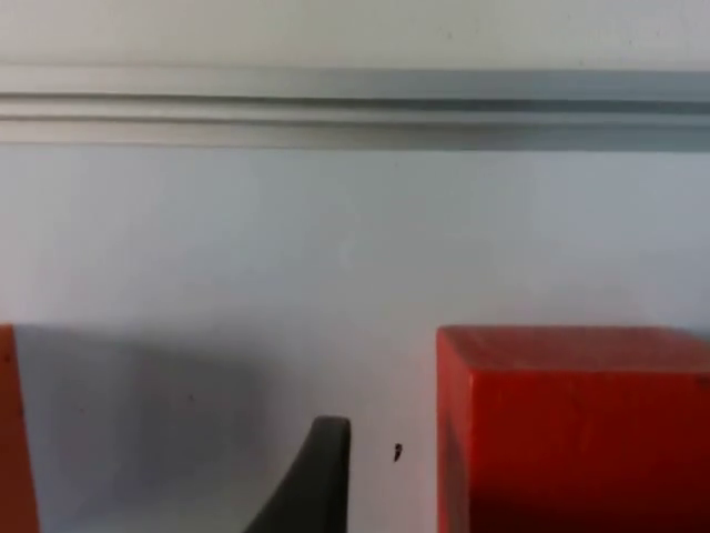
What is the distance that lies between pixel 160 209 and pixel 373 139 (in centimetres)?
5.2

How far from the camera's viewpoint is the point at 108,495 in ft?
0.525

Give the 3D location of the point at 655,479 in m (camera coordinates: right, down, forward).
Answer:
(0.045, 0.029, 0.102)

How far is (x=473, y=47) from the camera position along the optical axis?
0.154 m

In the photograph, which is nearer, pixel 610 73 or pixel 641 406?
pixel 641 406

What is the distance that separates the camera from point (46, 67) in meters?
0.157

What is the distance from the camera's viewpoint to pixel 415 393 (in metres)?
0.157

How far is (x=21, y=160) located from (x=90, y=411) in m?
0.060

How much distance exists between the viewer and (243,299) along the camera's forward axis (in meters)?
0.157

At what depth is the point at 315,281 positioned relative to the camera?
0.513 feet

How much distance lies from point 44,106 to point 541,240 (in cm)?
11.8

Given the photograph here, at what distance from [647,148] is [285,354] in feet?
0.309

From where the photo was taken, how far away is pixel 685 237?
0.153m

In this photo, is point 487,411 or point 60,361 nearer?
point 487,411

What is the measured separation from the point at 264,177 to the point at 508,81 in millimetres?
59

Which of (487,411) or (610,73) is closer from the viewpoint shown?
(487,411)

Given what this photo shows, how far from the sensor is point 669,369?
0.105 m

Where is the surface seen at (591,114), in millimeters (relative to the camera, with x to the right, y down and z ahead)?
(53, -38, 153)

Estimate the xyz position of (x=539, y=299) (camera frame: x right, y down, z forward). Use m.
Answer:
(0.042, 0.003, 0.155)

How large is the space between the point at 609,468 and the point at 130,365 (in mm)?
107

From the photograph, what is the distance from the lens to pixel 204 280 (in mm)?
157
